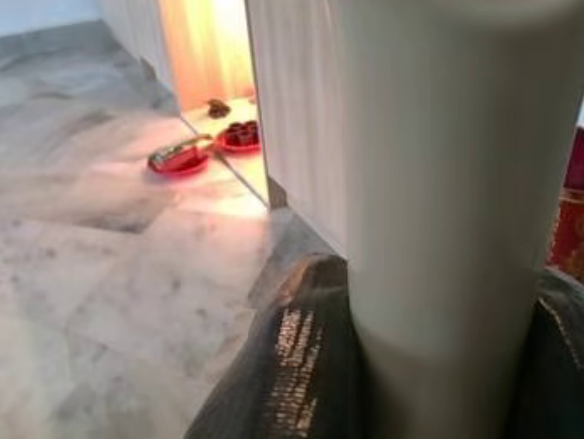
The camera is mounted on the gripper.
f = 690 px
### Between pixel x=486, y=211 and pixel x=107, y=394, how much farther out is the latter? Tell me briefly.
Something like 1.020 metres.

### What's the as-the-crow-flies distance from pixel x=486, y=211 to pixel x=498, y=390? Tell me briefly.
About 0.025 metres apart.

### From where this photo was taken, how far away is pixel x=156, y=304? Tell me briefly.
It's 1.257 metres away.

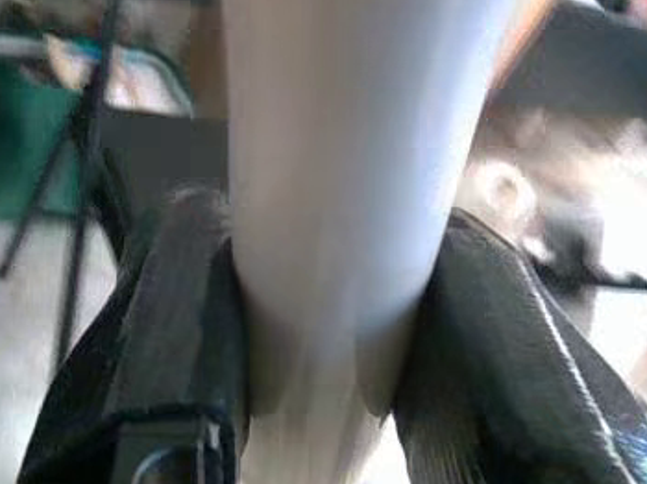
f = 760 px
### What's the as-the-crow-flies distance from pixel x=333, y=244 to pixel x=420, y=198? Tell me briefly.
About 0.009 metres apart.

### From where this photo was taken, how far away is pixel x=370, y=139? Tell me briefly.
It's 0.061 metres away.

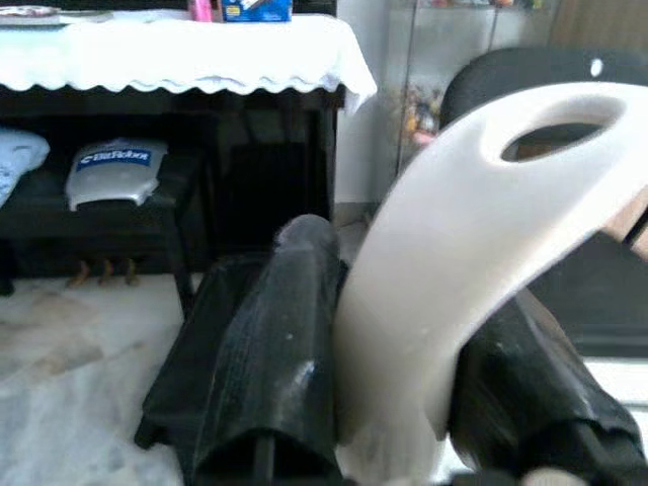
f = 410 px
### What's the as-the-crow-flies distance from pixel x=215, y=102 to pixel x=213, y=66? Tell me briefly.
About 0.064 metres apart.

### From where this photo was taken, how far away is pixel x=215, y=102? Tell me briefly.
It's 0.756 metres away.

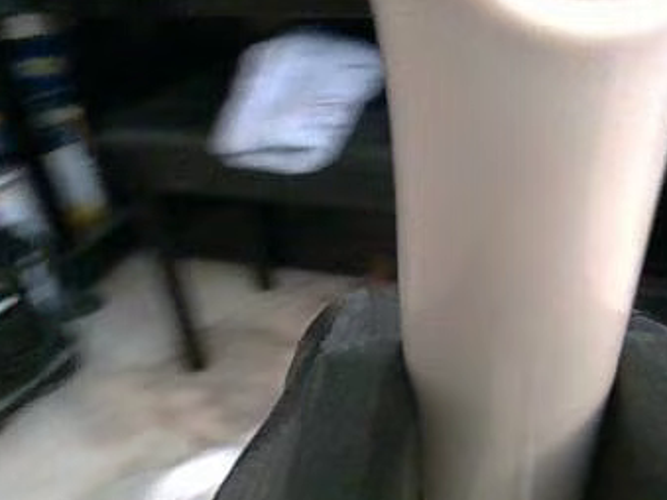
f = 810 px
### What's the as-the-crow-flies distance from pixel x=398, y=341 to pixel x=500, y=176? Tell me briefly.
About 0.026 metres apart.

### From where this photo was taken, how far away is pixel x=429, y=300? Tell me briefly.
It's 0.069 metres away.

